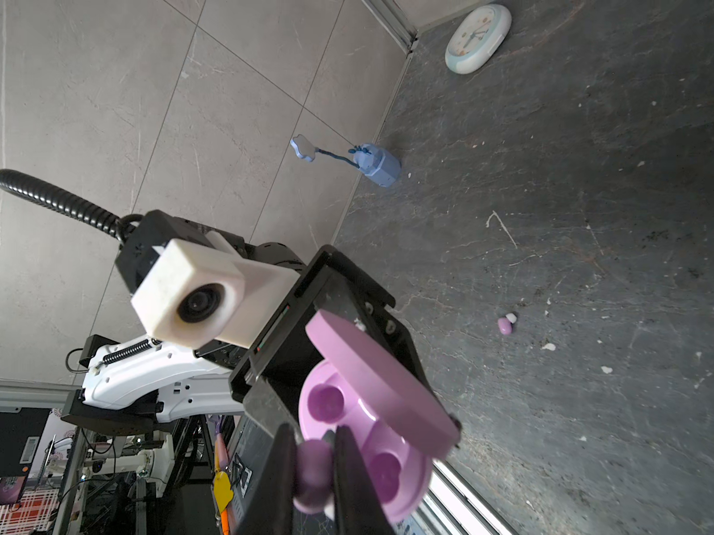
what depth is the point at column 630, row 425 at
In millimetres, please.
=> 332 mm
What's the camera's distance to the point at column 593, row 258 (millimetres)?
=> 390 mm
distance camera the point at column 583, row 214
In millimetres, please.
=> 409 mm
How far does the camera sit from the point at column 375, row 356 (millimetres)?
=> 95 mm
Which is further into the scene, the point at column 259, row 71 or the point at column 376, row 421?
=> the point at column 259, row 71
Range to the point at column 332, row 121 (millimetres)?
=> 752 mm
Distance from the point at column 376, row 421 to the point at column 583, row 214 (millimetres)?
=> 414 mm
